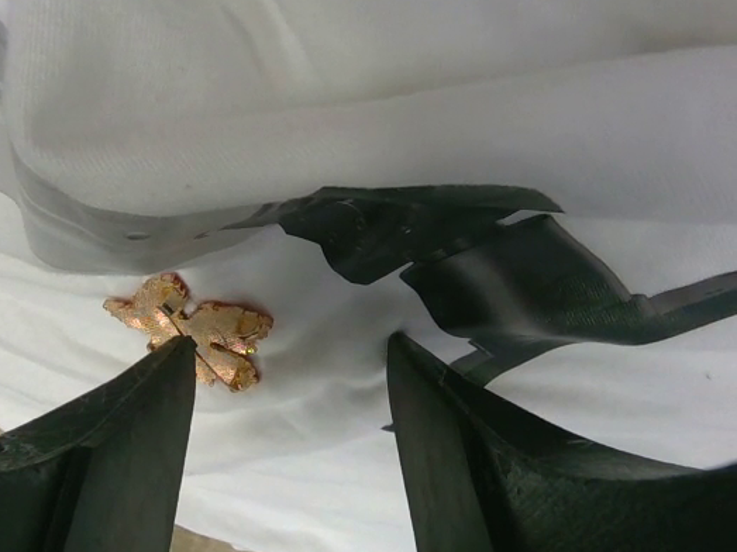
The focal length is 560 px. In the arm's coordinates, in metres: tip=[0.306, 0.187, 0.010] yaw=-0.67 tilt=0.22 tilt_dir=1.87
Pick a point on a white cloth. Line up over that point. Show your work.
White cloth: pixel (193, 73)
Spot straight below the gripper: (294, 336)
Offset right in the picture ≈ -0.013 m
Offset up in the picture ≈ 0.080 m
Picture right, in the arm's axes = (cos(yaw), sin(yaw)) = (cos(-0.67), sin(-0.67)) = (0.784, -0.621)
Picture up, in the arm's axes = (-sin(yaw), cos(yaw)) = (0.621, 0.784)
Move = offset right × picture right + offset up × picture up = -0.013 × (0.784, -0.621) + 0.080 × (0.621, 0.784) = (0.039, 0.071) m
Goal = tip + move = (0.306, 0.187) + (0.039, 0.071) = (0.345, 0.258) m
Length of the move = √(0.039² + 0.071²) = 0.081 m
Lined up to begin with (within 0.02 m)? 0.081 ≥ 0.02, so no
